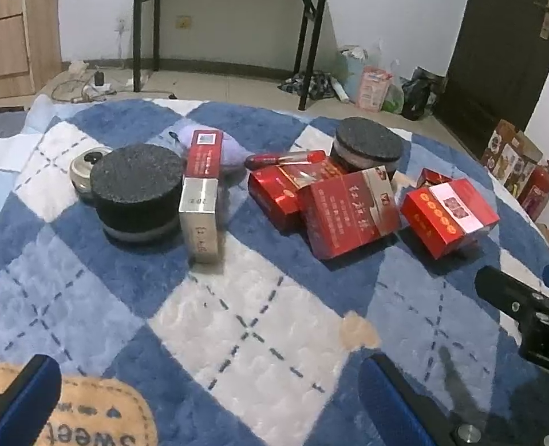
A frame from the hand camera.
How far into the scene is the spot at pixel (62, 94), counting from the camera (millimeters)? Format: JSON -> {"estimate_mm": 1467}
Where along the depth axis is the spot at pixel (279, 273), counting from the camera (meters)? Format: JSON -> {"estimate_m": 0.255}
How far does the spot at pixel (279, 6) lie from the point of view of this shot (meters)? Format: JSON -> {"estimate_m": 1.826}
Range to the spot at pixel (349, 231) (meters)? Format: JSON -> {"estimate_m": 0.264}
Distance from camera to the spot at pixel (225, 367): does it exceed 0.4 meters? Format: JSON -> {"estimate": false}
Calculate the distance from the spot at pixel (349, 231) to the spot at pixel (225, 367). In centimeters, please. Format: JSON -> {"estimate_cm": 13.5}
